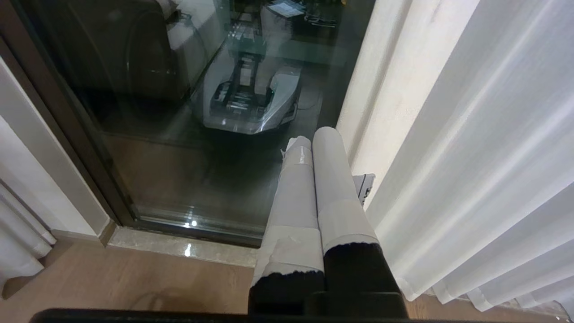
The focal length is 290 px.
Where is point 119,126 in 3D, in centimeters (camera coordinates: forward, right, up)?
(85.5, -49.4, 12.0)

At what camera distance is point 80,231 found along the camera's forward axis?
47.03 inches

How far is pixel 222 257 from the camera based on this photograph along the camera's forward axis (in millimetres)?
1233

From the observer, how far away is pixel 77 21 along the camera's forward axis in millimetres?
615

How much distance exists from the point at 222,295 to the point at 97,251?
0.579 m

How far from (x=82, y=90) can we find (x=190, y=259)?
0.766 meters

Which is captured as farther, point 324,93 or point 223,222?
point 223,222

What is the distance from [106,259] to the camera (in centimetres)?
120.8

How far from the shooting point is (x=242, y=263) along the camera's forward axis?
1220 millimetres

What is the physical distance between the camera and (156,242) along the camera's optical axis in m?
1.260

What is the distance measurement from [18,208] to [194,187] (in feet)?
2.099

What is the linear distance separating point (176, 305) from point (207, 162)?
1.964 feet

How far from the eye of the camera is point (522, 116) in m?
0.525

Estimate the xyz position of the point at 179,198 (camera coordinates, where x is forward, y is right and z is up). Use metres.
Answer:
(1.109, -0.409, -0.123)

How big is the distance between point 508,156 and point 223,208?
2.972 ft

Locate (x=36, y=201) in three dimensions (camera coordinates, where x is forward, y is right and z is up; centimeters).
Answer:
(104.8, -91.0, -12.7)

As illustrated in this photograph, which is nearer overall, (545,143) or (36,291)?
(545,143)

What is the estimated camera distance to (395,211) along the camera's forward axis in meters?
0.824

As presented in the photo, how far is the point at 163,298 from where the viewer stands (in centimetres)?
112.4

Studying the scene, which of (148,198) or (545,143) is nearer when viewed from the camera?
(545,143)

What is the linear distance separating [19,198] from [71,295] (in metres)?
0.413
